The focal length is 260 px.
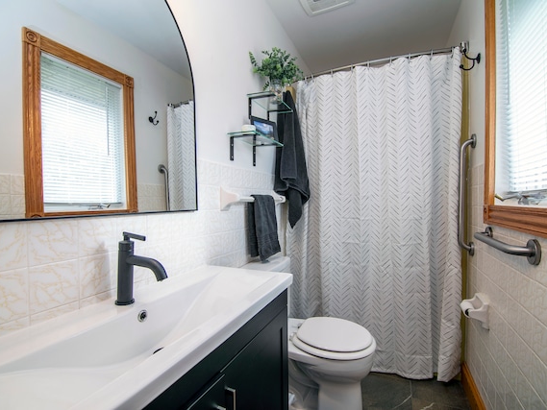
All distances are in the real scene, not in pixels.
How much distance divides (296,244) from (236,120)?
3.38 ft

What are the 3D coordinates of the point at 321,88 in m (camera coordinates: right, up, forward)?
(0.35, 0.84, 1.90)

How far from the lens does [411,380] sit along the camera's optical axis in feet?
5.44

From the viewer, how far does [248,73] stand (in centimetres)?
157

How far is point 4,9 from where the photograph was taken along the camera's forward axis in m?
0.57

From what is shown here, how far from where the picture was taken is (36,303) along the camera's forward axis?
1.99ft

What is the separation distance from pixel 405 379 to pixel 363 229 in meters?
0.98

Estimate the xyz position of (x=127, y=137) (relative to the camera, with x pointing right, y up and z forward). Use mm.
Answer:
(-468, 215, 837)

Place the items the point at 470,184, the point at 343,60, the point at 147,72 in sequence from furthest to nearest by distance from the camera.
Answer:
the point at 343,60 → the point at 470,184 → the point at 147,72

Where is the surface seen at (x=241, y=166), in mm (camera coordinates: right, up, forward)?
(-180, 217, 1481)

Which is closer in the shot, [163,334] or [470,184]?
[163,334]

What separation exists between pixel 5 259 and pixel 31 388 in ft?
0.90

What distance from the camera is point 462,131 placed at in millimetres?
1667

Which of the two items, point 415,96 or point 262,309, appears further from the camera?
point 415,96

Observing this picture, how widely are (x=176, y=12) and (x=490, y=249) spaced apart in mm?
1729

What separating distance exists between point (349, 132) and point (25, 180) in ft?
5.66

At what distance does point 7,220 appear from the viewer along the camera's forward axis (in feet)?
1.84

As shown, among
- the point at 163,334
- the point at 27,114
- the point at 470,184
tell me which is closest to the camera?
the point at 27,114

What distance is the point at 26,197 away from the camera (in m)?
0.60

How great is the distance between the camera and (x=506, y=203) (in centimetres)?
108

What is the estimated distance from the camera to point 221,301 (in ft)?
2.98

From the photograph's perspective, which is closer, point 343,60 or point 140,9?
point 140,9

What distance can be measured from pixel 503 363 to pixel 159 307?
135 centimetres
